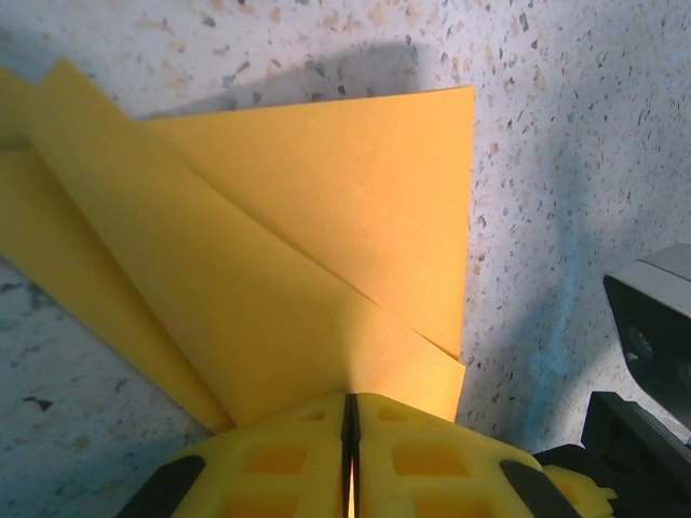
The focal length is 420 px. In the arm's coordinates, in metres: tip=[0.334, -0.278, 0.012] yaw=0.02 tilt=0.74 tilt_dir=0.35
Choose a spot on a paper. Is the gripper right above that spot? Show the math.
Paper: at (302, 259)
Where the gripper would land: (343, 407)
Error right in the picture ≈ -0.013 m
Error up in the picture ≈ 0.038 m
Picture right, in the arm's axes = (cos(yaw), sin(yaw)) = (cos(0.02), sin(0.02)) = (1.000, 0.020)
Picture up, in the arm's axes = (-sin(yaw), cos(yaw)) = (-0.020, 1.000)
Move = error right × picture right + error up × picture up = -0.013 × (1.000, 0.020) + 0.038 × (-0.020, 1.000) = (-0.014, 0.038) m
Target = tip + move = (0.334, -0.278) + (-0.014, 0.038) = (0.320, -0.240) m
Length of the move = √((-0.014)² + 0.038²) = 0.040 m
Lined up (within 0.02 m)? 0.040 ≥ 0.02, so no
